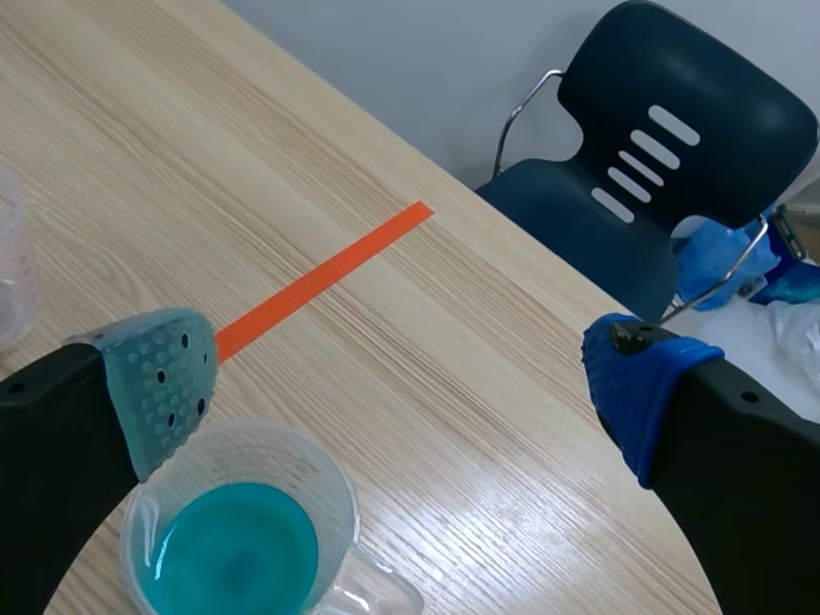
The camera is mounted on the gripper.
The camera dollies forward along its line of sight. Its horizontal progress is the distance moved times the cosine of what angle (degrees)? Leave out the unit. 49
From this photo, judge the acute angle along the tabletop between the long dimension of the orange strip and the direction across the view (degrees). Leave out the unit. 52
